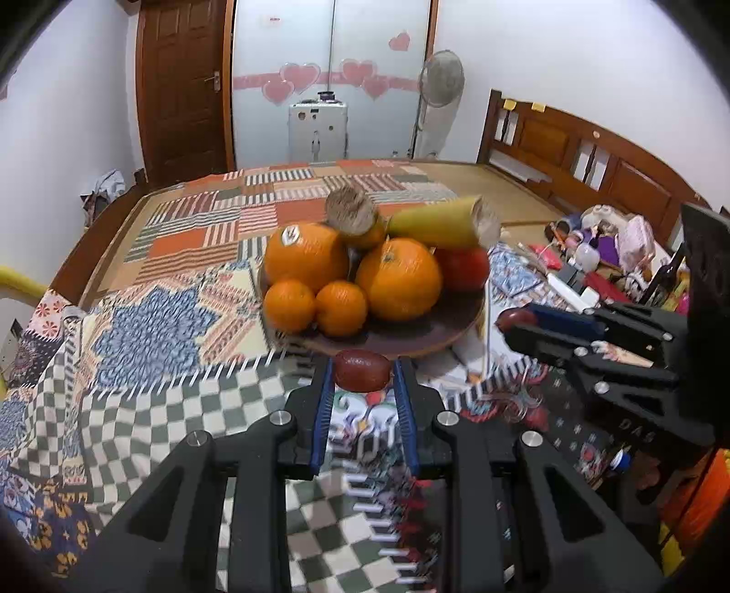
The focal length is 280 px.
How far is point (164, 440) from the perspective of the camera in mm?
130

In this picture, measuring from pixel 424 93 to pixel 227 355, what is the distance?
1.83m

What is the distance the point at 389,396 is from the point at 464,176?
1.35 m

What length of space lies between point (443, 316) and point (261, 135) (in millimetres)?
2036

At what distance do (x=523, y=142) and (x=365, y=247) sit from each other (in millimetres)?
1546

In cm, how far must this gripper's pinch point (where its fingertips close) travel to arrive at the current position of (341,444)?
5.7

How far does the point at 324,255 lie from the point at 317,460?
0.479 feet

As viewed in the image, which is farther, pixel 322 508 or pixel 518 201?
pixel 518 201

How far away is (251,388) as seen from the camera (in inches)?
6.75

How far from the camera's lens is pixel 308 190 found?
923 millimetres

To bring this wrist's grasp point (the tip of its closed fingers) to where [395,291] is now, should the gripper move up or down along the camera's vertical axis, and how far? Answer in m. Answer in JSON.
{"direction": "up", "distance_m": 0.037}

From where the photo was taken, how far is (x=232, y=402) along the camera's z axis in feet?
0.53

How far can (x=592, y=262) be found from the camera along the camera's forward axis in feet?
1.73

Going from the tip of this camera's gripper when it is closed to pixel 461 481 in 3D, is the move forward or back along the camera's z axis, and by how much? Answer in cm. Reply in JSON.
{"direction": "back", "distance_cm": 7.7}

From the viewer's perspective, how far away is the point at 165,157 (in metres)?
1.86

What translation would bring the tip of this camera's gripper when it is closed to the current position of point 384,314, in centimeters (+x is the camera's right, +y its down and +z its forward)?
(1.3, -2.1, 6.3)

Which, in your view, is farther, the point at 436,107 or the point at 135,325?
the point at 436,107

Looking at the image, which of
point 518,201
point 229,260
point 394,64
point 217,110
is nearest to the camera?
point 229,260

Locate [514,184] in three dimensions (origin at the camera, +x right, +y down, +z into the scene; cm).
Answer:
(83.1, -62.0, 133.2)

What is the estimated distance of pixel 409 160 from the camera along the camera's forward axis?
1.37m

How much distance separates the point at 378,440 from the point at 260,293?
0.14m

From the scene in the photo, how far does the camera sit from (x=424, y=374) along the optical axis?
0.19 m

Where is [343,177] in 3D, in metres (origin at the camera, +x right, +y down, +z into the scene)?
(-0.089, -0.466, 1.044)

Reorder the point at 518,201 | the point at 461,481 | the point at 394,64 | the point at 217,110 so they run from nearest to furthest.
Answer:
the point at 461,481, the point at 518,201, the point at 394,64, the point at 217,110

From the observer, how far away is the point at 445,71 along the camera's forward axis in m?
1.30

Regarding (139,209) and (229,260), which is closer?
(229,260)

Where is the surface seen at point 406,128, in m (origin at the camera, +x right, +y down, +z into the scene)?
(0.331, -1.357, 1.993)
